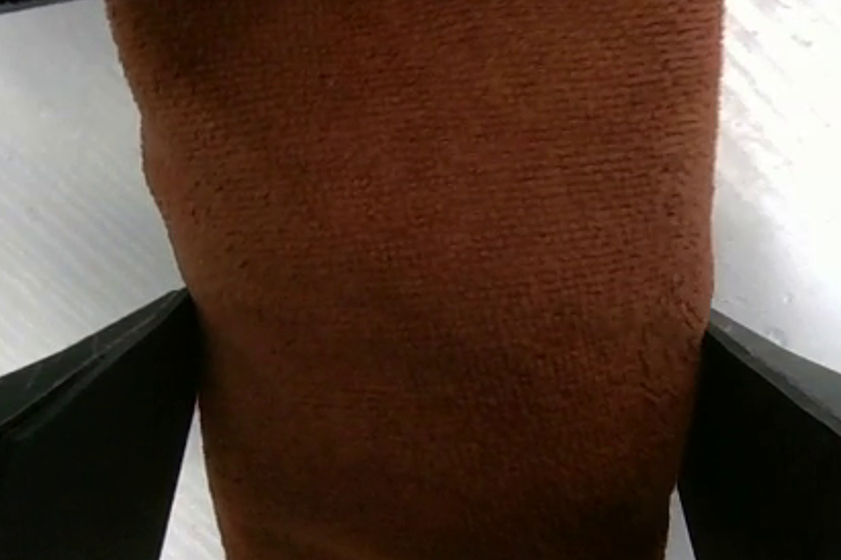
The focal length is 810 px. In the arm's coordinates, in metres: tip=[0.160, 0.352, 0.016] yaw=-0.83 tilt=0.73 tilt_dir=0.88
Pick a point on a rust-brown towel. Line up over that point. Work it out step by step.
Rust-brown towel: pixel (430, 178)
Going straight down, the gripper lands at: (424, 309)
Gap right in the picture ≈ 0.005 m
Gap up in the picture ≈ 0.028 m
Picture right, in the arm's axes = (cos(yaw), sin(yaw)) = (cos(-0.83), sin(-0.83)) = (0.675, -0.738)
Picture up, in the arm's axes = (-sin(yaw), cos(yaw)) = (0.738, 0.675)
Move = gap right × picture right + gap up × picture up = 0.005 × (0.675, -0.738) + 0.028 × (0.738, 0.675) = (0.024, 0.015) m
New position = tip + move = (0.160, 0.352) + (0.024, 0.015) = (0.184, 0.367) m
Distance to move = √(0.024² + 0.015²) = 0.028 m
Lined up to begin with (within 0.02 m)? 0.028 ≥ 0.02, so no
